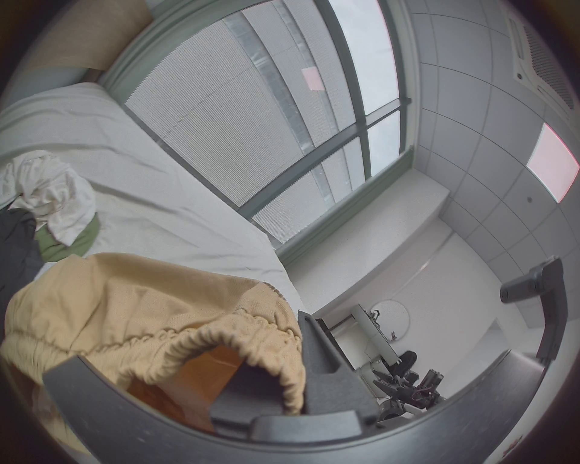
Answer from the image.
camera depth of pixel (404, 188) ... 2.08 metres
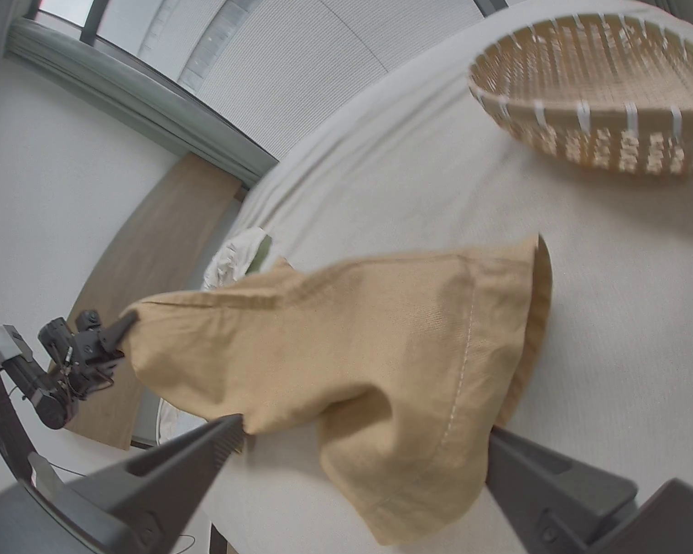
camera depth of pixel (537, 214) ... 0.16 metres
